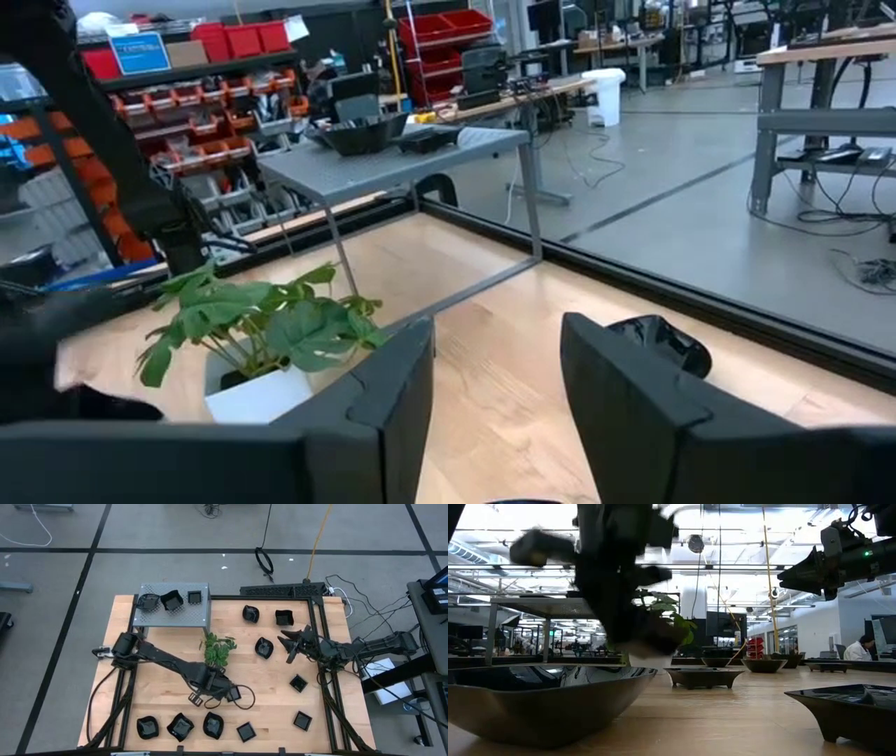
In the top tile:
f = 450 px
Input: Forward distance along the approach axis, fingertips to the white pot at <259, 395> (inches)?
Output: 6.8 inches.
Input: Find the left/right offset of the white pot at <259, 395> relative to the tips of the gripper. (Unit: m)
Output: 0.148 metres left.
